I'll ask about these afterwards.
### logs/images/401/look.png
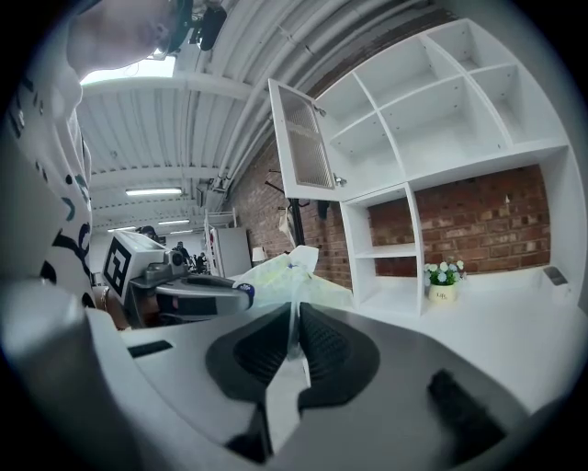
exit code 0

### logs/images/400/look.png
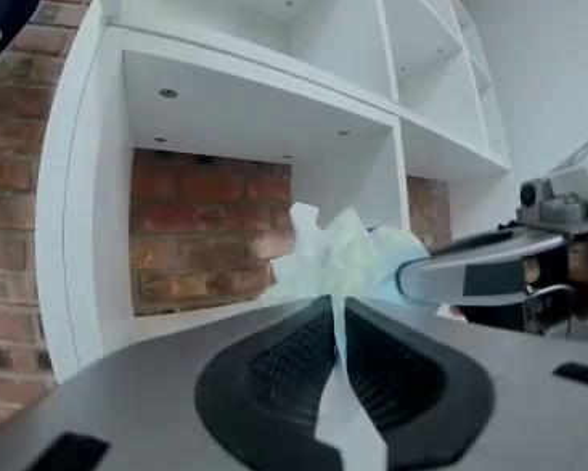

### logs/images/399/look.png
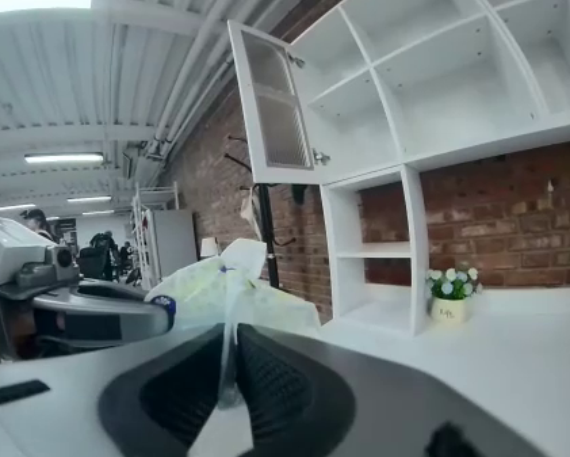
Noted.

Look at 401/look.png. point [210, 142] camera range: 190.4 centimeters
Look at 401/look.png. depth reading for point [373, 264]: 73.4 centimeters
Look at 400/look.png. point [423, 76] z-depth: 53.8 centimeters
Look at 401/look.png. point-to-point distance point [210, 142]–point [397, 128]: 264.3 centimeters
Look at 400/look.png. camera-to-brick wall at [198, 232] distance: 43.1 centimeters
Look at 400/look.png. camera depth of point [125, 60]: 11.6 centimeters
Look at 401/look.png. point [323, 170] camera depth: 55.7 centimeters
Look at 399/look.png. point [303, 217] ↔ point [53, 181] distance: 459.0 centimeters
